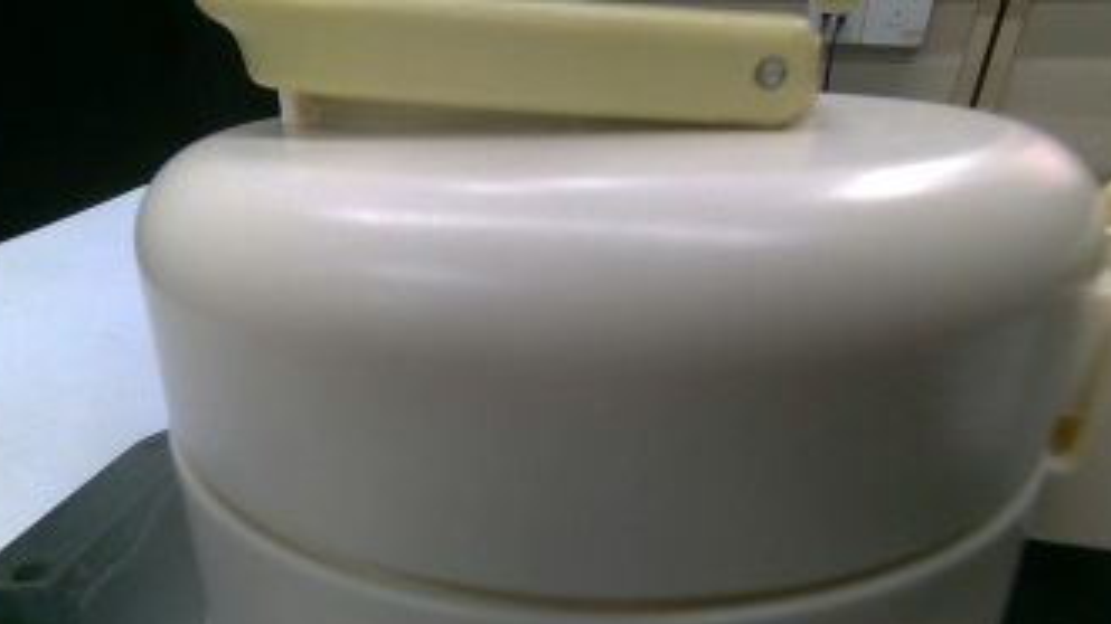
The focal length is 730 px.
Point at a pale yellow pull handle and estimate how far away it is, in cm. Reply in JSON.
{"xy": [582, 58], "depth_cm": 5.3}
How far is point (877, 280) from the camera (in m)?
0.044
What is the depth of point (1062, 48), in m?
1.028
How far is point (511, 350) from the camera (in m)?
0.045
